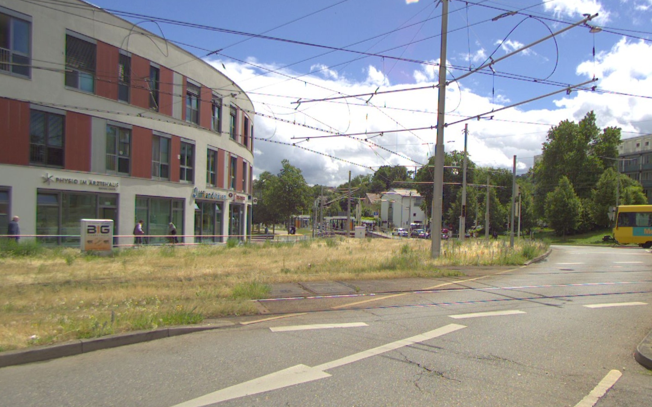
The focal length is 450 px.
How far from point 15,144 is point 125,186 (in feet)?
19.2

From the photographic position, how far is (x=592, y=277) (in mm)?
12315

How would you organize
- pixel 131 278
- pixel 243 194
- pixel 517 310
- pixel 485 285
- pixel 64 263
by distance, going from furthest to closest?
pixel 243 194 > pixel 64 263 > pixel 131 278 > pixel 485 285 > pixel 517 310

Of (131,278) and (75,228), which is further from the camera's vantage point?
(75,228)

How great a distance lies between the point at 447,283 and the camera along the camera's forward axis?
425 inches

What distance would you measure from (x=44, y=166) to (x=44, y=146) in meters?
0.91

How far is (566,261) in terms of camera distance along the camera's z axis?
16.9 metres

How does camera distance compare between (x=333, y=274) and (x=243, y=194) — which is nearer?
(x=333, y=274)

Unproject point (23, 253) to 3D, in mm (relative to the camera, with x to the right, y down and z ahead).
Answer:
(-10933, 1744, 16762)

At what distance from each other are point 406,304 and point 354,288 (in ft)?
5.79

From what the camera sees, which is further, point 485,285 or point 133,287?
point 485,285

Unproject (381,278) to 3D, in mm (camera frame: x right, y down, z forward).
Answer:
(1458, 1882, 11756)

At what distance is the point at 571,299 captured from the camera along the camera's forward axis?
8.94 m

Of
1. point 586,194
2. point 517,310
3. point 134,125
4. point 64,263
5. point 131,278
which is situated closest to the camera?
point 517,310

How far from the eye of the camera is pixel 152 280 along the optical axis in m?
10.9

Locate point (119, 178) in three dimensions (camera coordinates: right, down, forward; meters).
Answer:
(-11.75, -1.35, 26.35)

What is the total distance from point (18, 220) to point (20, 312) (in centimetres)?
1743

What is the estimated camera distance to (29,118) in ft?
74.1

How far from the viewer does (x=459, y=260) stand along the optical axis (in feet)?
53.3

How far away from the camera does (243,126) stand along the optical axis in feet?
139

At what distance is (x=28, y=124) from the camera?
2270 cm

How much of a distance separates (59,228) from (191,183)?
9644 millimetres

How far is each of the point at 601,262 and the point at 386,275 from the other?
991 centimetres
